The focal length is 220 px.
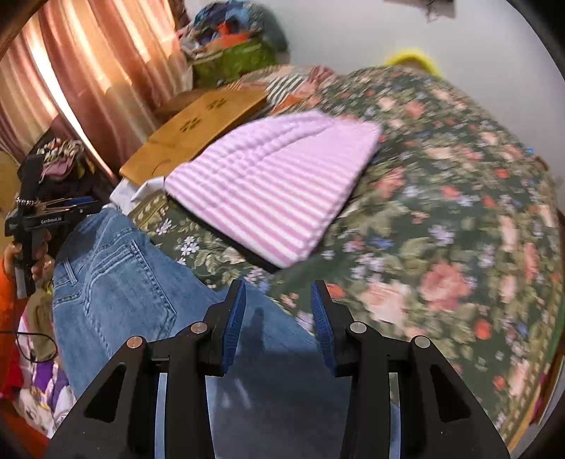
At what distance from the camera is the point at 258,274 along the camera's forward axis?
0.237 m

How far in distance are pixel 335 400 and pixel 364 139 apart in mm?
322

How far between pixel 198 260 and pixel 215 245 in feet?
0.094

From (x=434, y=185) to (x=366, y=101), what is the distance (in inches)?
12.11

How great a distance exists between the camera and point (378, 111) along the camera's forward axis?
1.261ft

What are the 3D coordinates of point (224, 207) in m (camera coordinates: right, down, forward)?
(-0.068, -0.035, 0.273)

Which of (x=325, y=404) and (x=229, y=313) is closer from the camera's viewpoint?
(x=229, y=313)

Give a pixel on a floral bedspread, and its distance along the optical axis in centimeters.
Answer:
(459, 219), 19.1 centimeters

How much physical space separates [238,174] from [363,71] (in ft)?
1.872

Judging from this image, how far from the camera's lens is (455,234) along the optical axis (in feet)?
0.621

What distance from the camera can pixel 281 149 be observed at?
0.311 metres

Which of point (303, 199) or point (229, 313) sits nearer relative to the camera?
point (229, 313)

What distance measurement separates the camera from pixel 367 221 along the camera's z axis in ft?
0.797

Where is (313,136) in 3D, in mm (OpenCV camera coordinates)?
(57, -155, 315)

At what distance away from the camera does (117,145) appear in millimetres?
1106

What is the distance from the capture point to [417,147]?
27.1 centimetres

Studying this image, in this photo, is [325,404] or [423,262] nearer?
[325,404]

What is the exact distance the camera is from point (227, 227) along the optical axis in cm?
25.6
